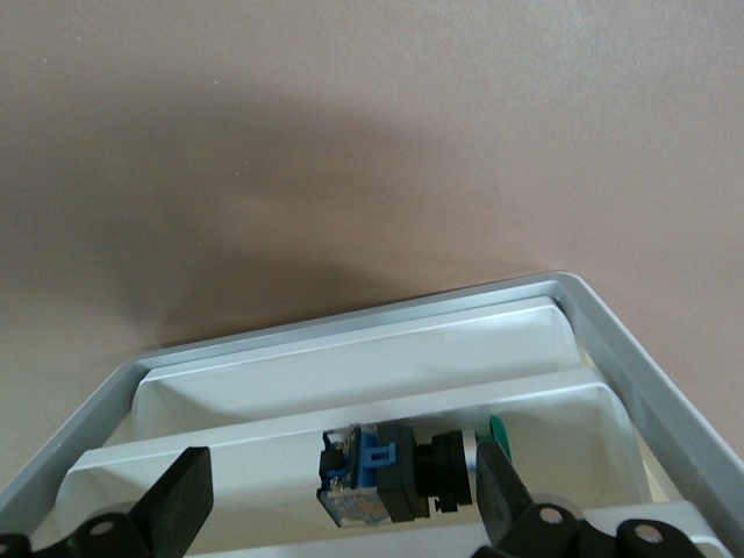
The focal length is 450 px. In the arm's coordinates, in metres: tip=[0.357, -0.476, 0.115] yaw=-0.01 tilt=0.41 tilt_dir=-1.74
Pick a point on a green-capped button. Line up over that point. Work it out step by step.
Green-capped button: pixel (401, 474)
Going straight down, the gripper lands at: (347, 454)
Gap right in the image ≈ 0.020 m
Gap up in the image ≈ -0.012 m
Image right, in the arm's axes = (cos(yaw), sin(yaw)) = (cos(-0.01), sin(-0.01)) = (1.000, -0.010)
Image up, in the arm's axes = (-sin(yaw), cos(yaw)) = (0.010, 1.000)
Move = gap right · image right + gap up · image up = 0.020 · (1.000, -0.010) + (-0.012) · (0.010, 1.000) = (0.020, -0.012) m
Target = tip + move = (0.357, -0.476) + (0.020, -0.012) = (0.377, -0.488) m
Distance to move = √(0.020² + (-0.012)²) = 0.023 m
Lined up before moving (within 0.02 m)? 0.023 ≥ 0.02, so no
